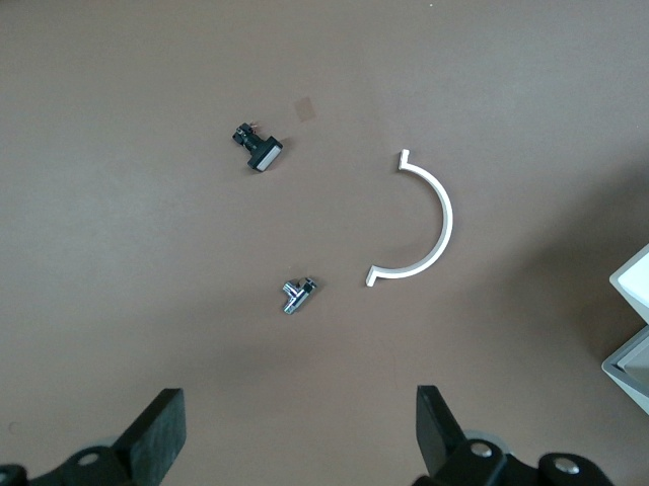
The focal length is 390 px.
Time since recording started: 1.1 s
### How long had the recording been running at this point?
The recording had been running for 1.1 s.

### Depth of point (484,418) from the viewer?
Its depth is about 23.1 inches.

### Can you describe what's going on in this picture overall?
A few small items lie spread out on a plain, greyish-brown surface: a white curved piece, a shiny metal fitting and a small black part with a pale end. Two dark gripper fingers reach in from the bottom edge, and part of a white and grey object shows at the right.

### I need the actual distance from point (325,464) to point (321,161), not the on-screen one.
Just about 18.2 inches.

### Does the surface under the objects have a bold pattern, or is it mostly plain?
It is mostly plain greyish-brown, with only a few faint marks.

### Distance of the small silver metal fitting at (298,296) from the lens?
Looks like 22.0 inches.

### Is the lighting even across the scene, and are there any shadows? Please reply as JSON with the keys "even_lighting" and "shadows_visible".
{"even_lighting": false, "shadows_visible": true}

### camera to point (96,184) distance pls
About 22.4 inches from the camera.

